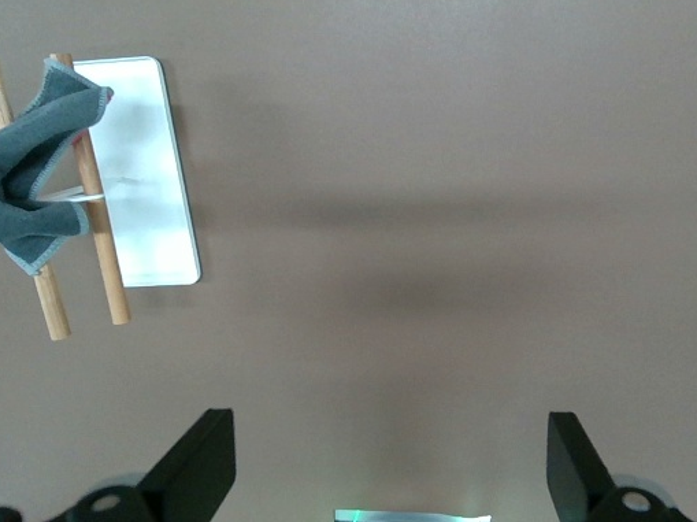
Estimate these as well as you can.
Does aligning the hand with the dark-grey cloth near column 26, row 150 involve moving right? no
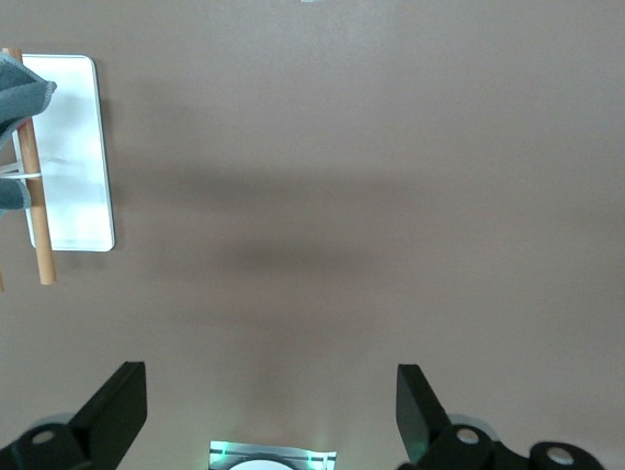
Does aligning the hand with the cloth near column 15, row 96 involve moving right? no
